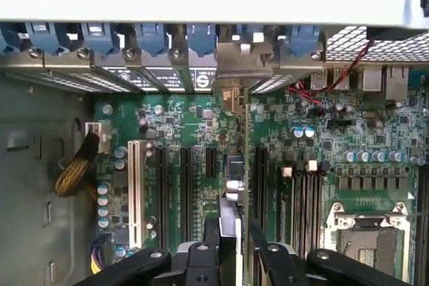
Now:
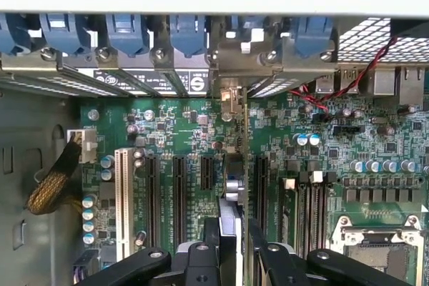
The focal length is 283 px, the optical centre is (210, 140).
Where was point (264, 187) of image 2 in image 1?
[264, 175]
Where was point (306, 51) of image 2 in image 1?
[299, 51]
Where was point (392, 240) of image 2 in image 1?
[381, 225]
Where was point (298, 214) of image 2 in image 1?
[295, 200]
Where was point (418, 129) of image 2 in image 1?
[405, 123]
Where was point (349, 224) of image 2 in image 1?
[342, 210]
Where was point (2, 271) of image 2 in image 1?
[34, 244]
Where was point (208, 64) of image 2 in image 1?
[216, 63]
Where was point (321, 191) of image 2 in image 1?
[316, 179]
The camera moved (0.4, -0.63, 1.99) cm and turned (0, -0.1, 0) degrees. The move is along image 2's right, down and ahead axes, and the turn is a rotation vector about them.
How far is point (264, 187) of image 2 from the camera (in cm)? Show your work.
Match in image 1: (264, 175)
Lens distortion: small
With the camera's turn undone = (264, 175) rotated by (0, 0.1, 0) degrees = (265, 175)
Disparity in y = 175 - 187 = -12 px
Pixels from centre = 175 - 140 = 35 px
Depth = (focal length × move down - pixels from centre × move ahead) / disparity = (283 × (-0.63) - 35 × 1.99) / (-12) = (-178.29 - 69.65) / (-12) = -247.94 / (-12) = 20.7 cm
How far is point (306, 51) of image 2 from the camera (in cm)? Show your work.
Match in image 1: (299, 51)
Lens distortion: small
With the camera's turn undone = (299, 51) rotated by (0, 0.1, 0) degrees = (300, 51)
Disparity in x = 300 - 306 = -6 px, too small to triangulate
Estimated depth ≈ 9.5 cm
